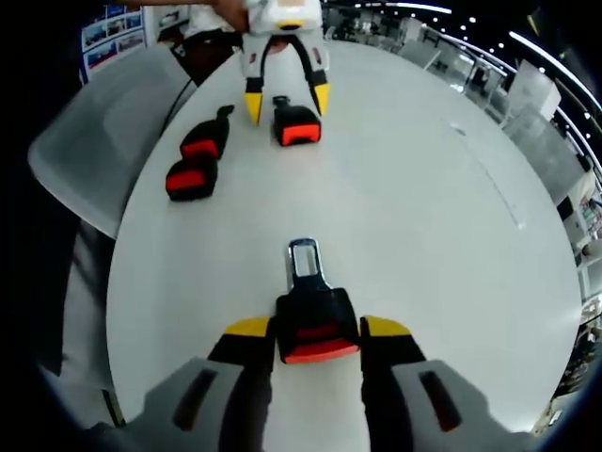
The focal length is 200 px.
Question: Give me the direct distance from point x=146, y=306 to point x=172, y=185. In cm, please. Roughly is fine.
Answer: 11 cm.

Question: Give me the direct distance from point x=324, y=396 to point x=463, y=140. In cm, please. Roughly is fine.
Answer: 49 cm.

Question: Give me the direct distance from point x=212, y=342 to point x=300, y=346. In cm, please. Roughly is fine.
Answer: 7 cm.

